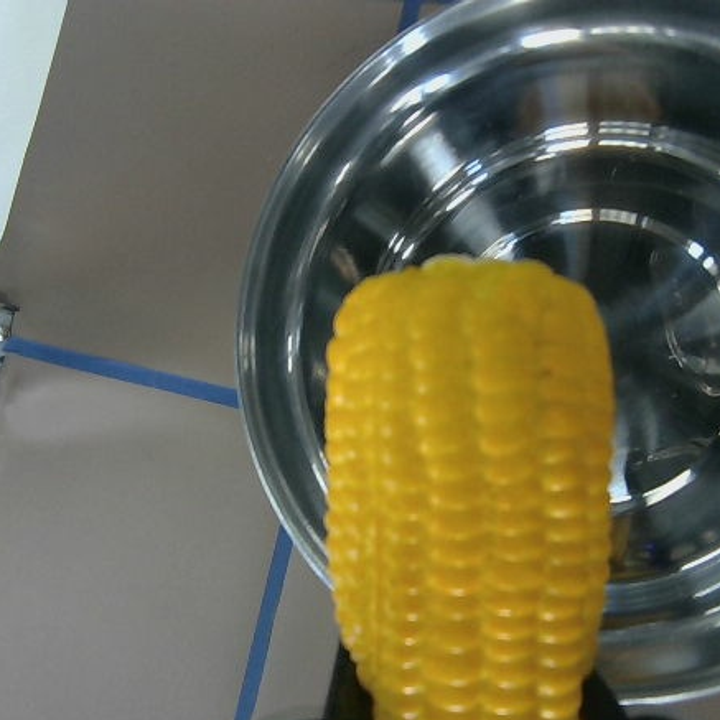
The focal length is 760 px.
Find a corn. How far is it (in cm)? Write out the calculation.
Position in the image: (470, 379)
Edge pixels: (327, 523), (608, 523)
Apparent size = 608 − 327 = 281 px
Physical size ≈ 4.9 cm
Depth = focal length × physical size / apparent size = 760 × 4.9 / 281 = 13.3 cm
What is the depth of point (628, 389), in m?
0.332
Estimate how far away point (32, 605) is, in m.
0.442
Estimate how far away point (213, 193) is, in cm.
43.9
